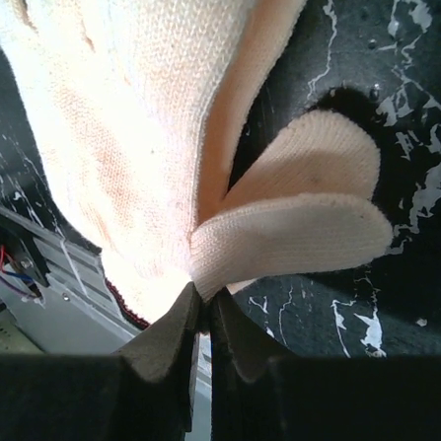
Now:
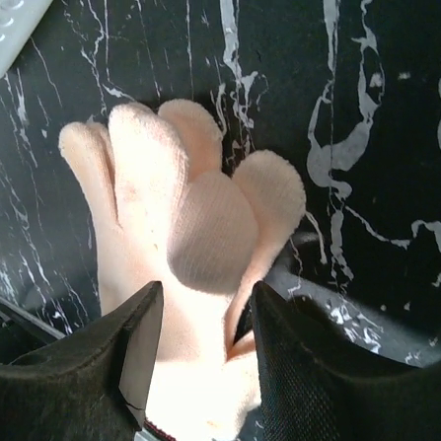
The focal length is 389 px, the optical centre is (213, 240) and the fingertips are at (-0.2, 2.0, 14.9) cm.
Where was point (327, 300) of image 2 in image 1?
[372, 86]
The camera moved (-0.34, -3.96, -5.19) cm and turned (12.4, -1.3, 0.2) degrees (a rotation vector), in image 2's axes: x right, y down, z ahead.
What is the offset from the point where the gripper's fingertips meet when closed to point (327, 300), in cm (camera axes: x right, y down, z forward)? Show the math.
Same point in image 1: (372, 86)
Lens distortion: small
With the camera's turn undone = (372, 86) rotated by (-12.4, 1.3, -0.2) degrees = (372, 176)
Shift in y = 176 - 300 = -124 px
Pixels from centre = 176 - 240 = -64 px
Depth = (focal length * move down - pixels from centre * move ahead) / shift = (389 * (-3.96) - (-64) * (-5.19)) / (-124) = (-1540.44 - 332.16) / (-124) = -1872.6 / (-124) = 15.1 cm
Right of the camera = (x - centre x) * depth / focal length = (327 - 213) * 15.1 / 389 = 4.4 cm
Down from the camera = (y - centre y) * depth / focal length = (300 - 240) * 15.1 / 389 = 2.3 cm
Offset = (right, down, depth) - fingertips = (4.4, 2.3, 15.1) - (-0.2, 2.0, 14.9) = (4.6, 0.3, 0.2) cm
Between the fingers? maybe
